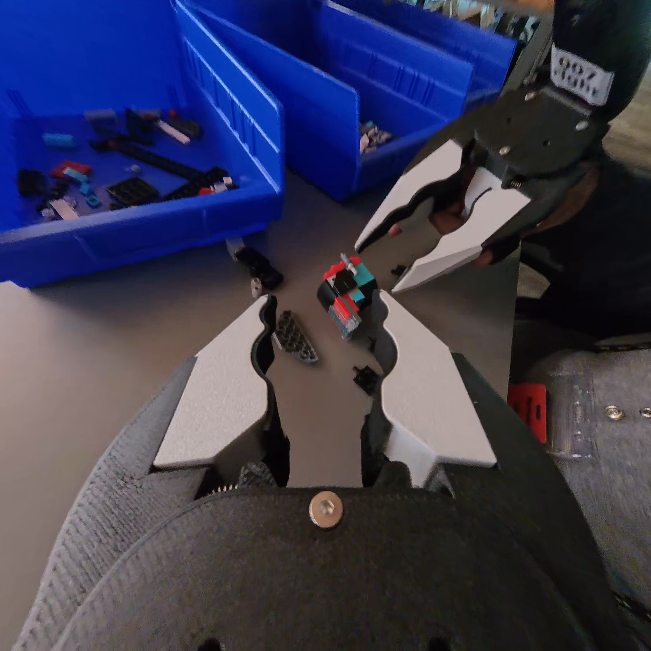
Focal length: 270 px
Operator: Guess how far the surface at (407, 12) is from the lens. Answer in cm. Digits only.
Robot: 49.0
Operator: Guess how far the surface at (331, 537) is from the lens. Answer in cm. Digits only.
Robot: 4.7
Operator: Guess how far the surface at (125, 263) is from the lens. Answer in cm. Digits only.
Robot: 21.3
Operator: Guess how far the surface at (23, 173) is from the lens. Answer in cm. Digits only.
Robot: 24.6
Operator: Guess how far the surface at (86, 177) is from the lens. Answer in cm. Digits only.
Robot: 25.9
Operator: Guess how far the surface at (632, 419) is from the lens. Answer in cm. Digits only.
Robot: 18.5
